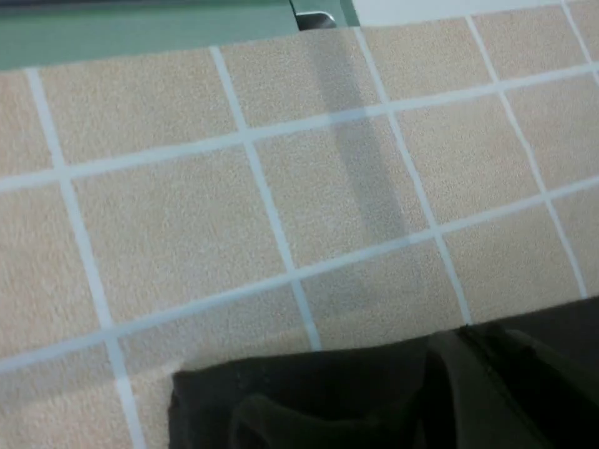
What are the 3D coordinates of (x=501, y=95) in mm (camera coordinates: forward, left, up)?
(191, -66, 42)

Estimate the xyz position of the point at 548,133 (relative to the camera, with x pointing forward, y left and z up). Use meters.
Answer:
(0.195, -0.082, 0.030)

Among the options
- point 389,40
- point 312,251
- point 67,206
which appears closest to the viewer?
point 67,206

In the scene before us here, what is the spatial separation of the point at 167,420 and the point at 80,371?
22 millimetres

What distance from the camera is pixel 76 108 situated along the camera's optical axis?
13.5 cm

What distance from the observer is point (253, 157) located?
0.493 ft

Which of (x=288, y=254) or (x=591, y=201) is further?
(x=591, y=201)

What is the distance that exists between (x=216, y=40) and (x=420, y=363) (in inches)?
4.08

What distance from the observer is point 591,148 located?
0.201 m

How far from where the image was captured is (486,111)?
18.7cm

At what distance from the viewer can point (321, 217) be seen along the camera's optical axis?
15.4 cm

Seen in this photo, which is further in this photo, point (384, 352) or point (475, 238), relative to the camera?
point (475, 238)

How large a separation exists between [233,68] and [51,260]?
0.232ft

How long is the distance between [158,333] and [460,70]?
12.7 centimetres

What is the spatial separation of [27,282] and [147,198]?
3.3cm

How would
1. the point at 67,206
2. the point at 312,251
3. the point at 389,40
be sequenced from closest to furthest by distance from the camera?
the point at 67,206, the point at 312,251, the point at 389,40

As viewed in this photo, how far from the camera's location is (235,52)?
6.17 inches

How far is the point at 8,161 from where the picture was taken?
12.6cm

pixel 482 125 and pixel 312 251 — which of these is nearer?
pixel 312 251

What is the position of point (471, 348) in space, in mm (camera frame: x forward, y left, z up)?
(107, -32, -23)

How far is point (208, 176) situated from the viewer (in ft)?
0.473

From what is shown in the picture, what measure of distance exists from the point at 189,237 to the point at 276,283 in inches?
0.99

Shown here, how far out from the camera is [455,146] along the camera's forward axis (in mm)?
178
